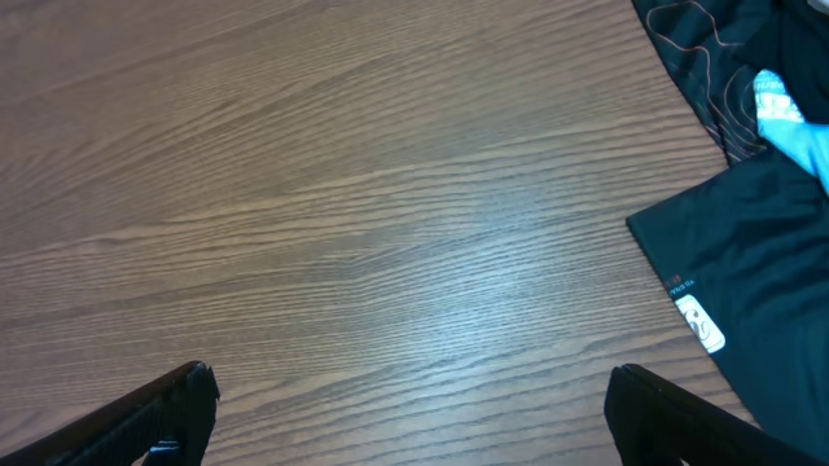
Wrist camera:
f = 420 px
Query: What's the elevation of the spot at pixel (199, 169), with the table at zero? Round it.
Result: Its height is 0.00 metres.
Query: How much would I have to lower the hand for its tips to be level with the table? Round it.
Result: The drop is 0.22 metres.
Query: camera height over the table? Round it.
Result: It's 0.32 metres up.
